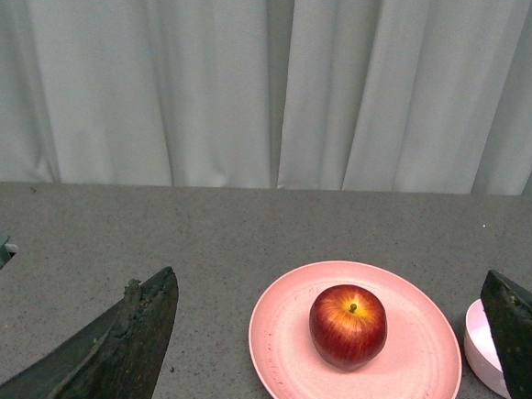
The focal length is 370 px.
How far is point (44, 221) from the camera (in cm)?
57.8
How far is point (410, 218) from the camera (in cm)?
64.9
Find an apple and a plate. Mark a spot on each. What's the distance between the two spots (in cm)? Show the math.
Apple: pixel (347, 315), depth ≈ 36.1 cm
Plate: pixel (406, 388), depth ≈ 36.8 cm
Difference in the image plane ≈ 9.8 cm
Depth difference = 36.8 - 36.1 = 0.7 cm
Total distance = sqrt(difference in the image plane^2 + depth difference^2) = sqrt(9.8^2 + 0.7^2) = 9.8 cm
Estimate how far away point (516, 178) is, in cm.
73.1
